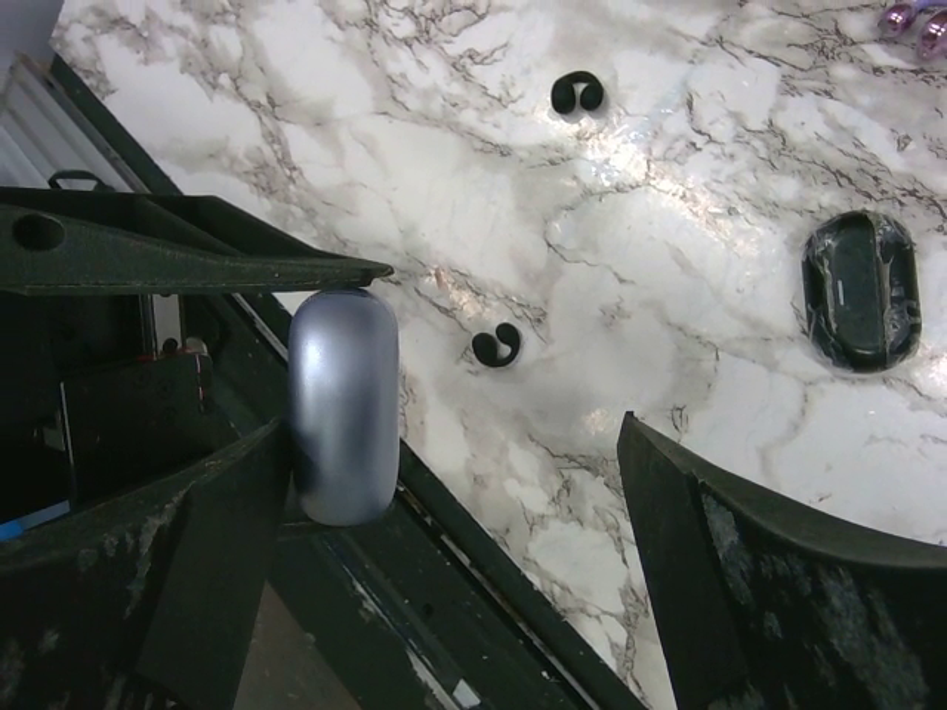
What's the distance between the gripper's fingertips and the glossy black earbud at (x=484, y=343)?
About 17.6 centimetres.
